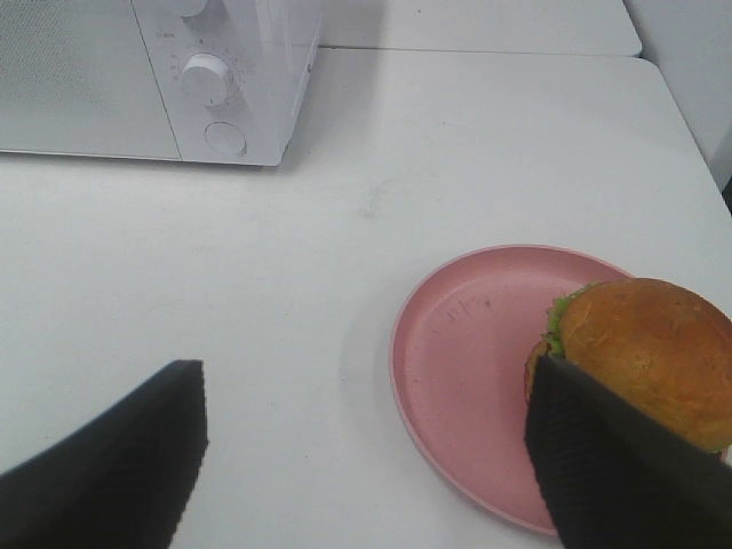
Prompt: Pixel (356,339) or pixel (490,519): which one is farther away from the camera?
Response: Pixel (356,339).

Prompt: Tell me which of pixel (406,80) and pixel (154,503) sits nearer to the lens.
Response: Pixel (154,503).

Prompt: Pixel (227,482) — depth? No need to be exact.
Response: 35 centimeters.

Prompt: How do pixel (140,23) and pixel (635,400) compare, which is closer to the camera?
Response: Pixel (635,400).

